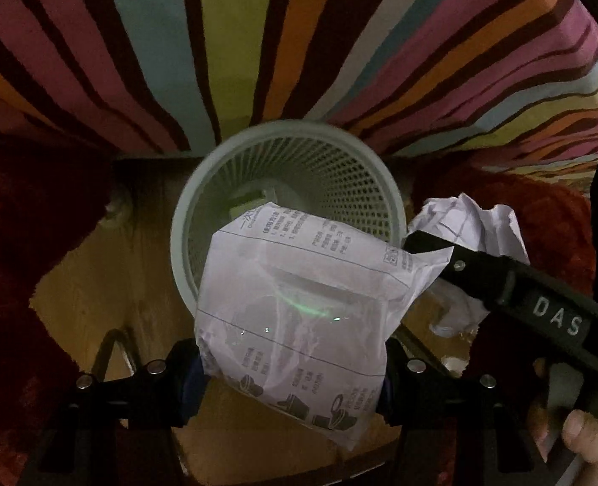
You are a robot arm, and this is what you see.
For the printed plastic packet @ column 299, row 318 and the striped cloth @ column 218, row 56, whose distance to the camera is larger?
Answer: The striped cloth is farther.
Can you tell how far the spot at column 251, row 307 is from the camera? No need to be exact.
Answer: 8 cm from the camera.
I'm trying to figure out if the spot at column 272, row 108 or the spot at column 147, row 371 is closer to the camera. Which?
Answer: The spot at column 147, row 371 is closer to the camera.
Along the viewing direction, how far away is the spot at column 200, row 104? No need to be exact.
Answer: It's roughly 16 cm from the lens.
Let me know the depth of the spot at column 388, row 148. No need to be exact.
Answer: 30 cm.
Depth estimate for the spot at column 272, row 125, please. No need to be exact.
Answer: Around 22 cm.
From this vantage point, how far off is the spot at column 268, row 139? No need to be exact.
Answer: I'd say 23 cm.
